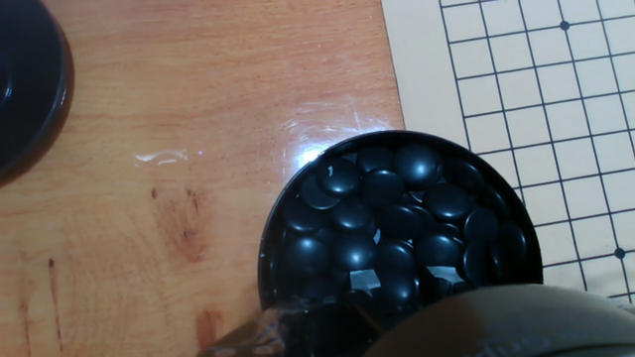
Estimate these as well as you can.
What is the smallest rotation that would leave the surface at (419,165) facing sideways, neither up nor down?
80°
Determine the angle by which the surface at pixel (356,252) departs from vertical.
85°
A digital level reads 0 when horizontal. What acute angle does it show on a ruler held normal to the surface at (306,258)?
81°
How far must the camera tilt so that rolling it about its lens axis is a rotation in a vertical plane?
83°
